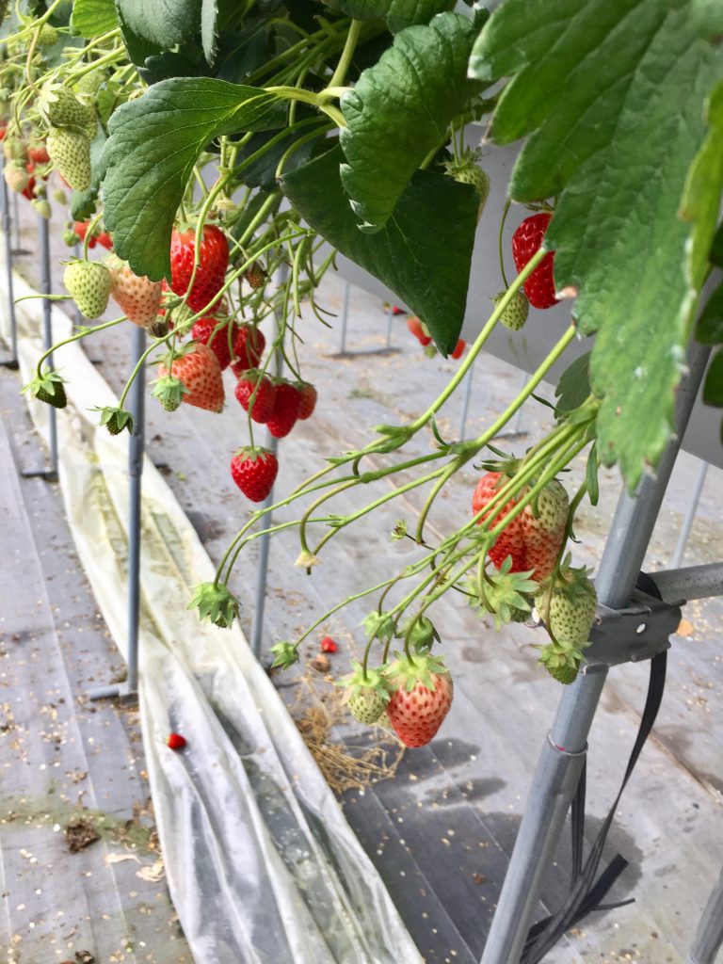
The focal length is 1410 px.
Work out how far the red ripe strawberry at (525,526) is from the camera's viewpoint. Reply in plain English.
Approximately 60.9 centimetres.
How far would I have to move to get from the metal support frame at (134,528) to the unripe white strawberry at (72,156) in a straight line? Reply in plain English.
I'd say 129.7 centimetres.
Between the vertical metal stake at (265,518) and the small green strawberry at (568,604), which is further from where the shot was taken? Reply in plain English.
The vertical metal stake is the farther one.
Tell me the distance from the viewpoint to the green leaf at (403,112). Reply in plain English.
The camera is 48.3 centimetres from the green leaf at (403,112).
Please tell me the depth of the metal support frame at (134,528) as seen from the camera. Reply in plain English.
About 199.4 centimetres.
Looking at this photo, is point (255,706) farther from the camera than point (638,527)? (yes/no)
yes
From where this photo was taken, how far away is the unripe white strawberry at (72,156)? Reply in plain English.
Its depth is about 73.0 centimetres.
